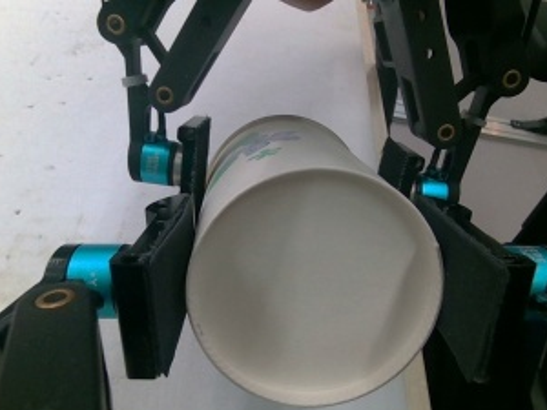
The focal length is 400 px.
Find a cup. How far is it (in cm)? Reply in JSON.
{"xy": [310, 274], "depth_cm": 7.8}
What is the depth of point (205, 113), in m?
0.26
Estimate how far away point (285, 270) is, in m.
0.08
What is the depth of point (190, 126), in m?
0.13
